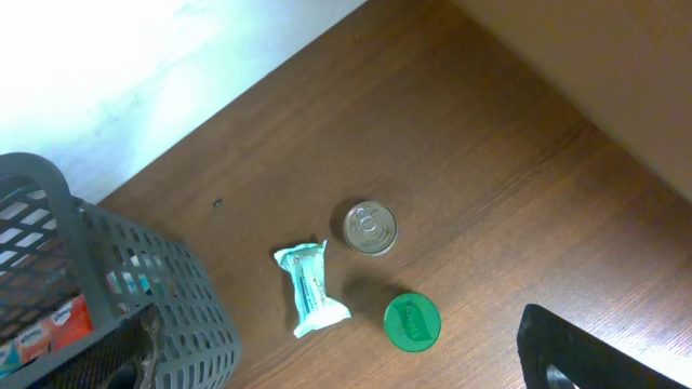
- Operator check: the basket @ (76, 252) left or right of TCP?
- Left
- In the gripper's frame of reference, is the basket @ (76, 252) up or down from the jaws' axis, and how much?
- 8.8 cm down
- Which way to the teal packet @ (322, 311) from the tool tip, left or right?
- Left
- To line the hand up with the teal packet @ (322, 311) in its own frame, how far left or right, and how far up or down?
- 2.8 cm to the left / 25.8 cm down
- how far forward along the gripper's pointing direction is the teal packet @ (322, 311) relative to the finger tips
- 27.9 cm
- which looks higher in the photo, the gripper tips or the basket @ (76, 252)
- The basket @ (76, 252)
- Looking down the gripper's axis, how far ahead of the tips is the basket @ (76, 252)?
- 16.2 cm
